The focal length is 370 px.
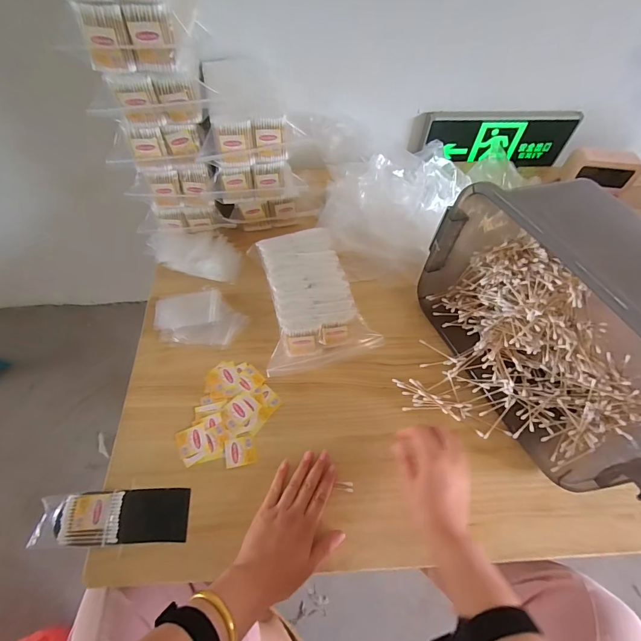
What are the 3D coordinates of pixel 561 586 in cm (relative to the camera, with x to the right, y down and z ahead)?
(28.2, 31.2, 42.8)

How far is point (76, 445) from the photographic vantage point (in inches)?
40.69

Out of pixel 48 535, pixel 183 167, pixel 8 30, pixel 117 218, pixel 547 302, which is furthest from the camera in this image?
pixel 117 218

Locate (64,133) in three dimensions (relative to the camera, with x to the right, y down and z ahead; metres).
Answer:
(-0.824, -0.601, 1.175)

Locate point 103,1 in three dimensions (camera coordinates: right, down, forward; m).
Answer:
(-0.255, -0.375, 0.430)

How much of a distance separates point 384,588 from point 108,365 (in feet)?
3.222

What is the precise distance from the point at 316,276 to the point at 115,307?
927mm

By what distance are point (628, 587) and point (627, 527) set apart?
1.997 feet

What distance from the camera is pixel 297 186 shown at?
68.6 cm

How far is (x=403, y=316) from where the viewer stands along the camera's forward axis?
2.309 ft

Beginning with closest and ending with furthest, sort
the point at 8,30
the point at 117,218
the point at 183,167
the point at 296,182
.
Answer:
the point at 183,167 < the point at 296,182 < the point at 8,30 < the point at 117,218

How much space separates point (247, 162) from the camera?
60.6 centimetres

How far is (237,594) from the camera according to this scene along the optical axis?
0.380m

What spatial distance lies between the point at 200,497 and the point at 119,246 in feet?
3.823

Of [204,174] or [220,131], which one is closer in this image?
[220,131]

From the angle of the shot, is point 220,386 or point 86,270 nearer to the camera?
point 220,386

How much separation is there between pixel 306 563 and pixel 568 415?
1.317 feet

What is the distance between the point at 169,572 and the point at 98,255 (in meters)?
1.200

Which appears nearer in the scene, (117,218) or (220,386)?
(220,386)

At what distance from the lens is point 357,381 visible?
0.571m

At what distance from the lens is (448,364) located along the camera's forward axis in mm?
566

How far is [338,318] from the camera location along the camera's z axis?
1.812 feet

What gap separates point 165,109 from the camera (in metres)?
0.536
